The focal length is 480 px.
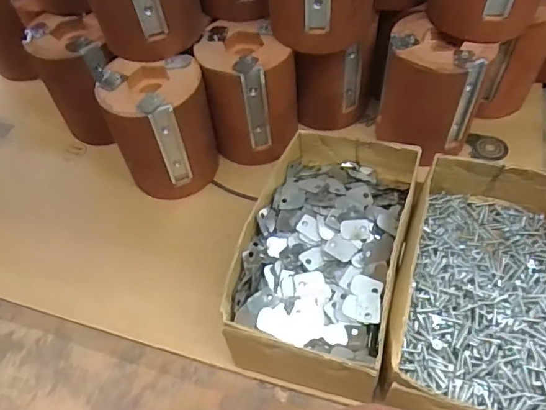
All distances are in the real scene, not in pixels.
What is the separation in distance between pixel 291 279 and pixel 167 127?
0.474 ft

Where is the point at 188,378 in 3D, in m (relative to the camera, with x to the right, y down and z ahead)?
(-0.060, 0.122, 0.340)

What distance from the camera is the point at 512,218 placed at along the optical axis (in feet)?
1.22

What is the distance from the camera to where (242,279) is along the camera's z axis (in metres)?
0.33

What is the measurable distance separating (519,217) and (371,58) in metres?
0.18

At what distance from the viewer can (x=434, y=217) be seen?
14.40 inches

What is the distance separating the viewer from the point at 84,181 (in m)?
0.44

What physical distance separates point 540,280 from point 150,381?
277 mm

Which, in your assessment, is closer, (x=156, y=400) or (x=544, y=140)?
(x=156, y=400)

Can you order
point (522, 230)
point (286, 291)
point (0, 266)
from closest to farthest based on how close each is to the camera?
point (286, 291) < point (522, 230) < point (0, 266)

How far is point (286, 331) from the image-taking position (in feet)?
1.01

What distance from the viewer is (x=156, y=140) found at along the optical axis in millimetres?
358

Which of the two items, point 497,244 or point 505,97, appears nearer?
point 497,244

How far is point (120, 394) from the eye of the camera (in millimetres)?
335

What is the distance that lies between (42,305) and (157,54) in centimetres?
21.5

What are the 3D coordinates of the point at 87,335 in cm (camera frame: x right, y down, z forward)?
(-13.9, 9.8, 36.2)

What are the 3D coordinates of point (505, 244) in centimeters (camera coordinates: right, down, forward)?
(17.4, 2.9, 36.1)

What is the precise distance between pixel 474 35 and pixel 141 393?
13.81 inches

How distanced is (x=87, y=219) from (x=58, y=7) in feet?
0.60

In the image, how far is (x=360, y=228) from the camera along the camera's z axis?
13.35 inches

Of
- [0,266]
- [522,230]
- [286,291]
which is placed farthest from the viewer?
[0,266]

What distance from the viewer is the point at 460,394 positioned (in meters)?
0.27

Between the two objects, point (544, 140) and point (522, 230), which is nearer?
point (522, 230)
